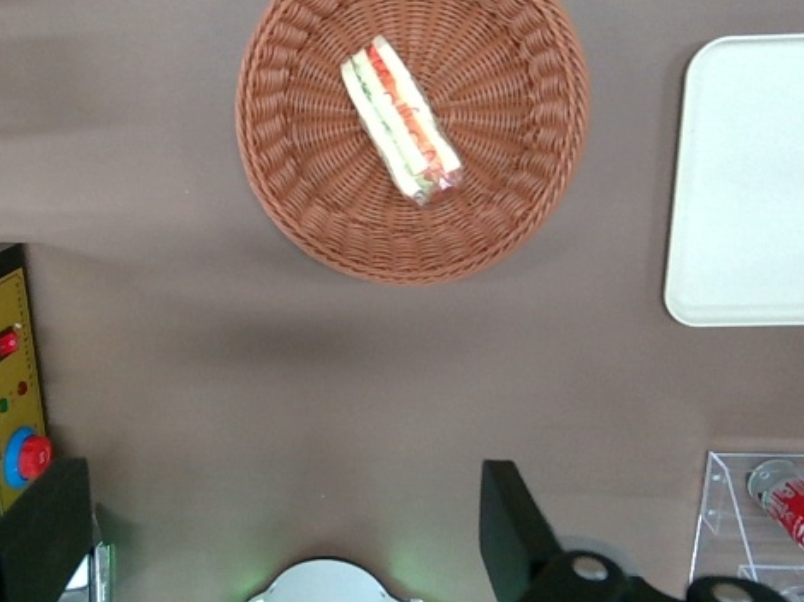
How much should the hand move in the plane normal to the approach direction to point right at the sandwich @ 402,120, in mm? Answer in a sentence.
Move the gripper 63 millimetres right and 98 millimetres up.
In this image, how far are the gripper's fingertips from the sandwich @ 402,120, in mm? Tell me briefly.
Around 393 millimetres to the sandwich @ 402,120.
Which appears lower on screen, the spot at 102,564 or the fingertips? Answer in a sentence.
In the frame, the spot at 102,564 appears lower than the fingertips.
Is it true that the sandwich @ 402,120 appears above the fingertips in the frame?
Yes.
